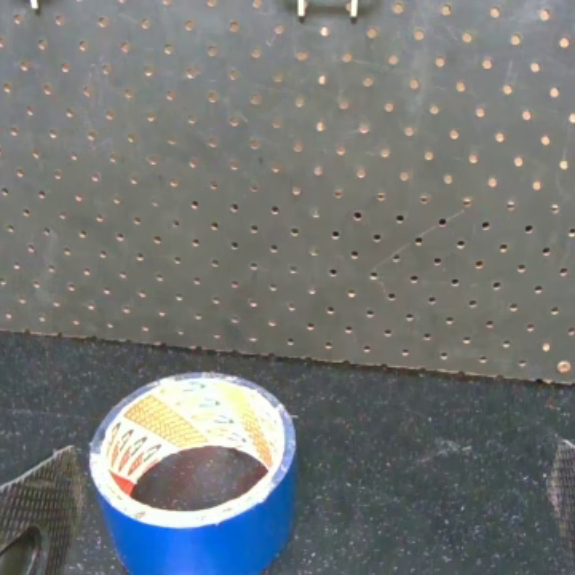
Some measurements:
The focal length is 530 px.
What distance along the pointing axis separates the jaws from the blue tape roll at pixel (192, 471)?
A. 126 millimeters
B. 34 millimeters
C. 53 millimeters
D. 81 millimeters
A
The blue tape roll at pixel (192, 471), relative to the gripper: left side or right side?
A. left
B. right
A
